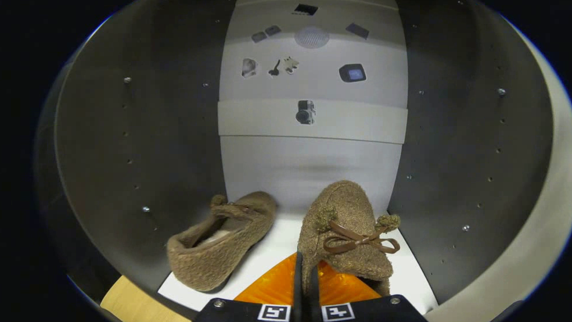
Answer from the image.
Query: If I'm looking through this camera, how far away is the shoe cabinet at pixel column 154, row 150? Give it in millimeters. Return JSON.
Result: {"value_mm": 188}
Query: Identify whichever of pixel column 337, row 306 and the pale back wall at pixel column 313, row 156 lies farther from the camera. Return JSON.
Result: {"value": "pale back wall at pixel column 313, row 156"}
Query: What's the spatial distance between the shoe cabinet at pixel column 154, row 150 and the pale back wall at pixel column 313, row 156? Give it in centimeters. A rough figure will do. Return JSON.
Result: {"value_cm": 25}
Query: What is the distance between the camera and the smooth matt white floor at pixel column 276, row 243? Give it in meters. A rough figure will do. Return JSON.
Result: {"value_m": 0.26}
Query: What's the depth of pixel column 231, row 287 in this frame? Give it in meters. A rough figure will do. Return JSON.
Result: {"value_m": 0.16}
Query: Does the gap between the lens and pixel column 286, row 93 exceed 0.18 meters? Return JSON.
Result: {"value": true}
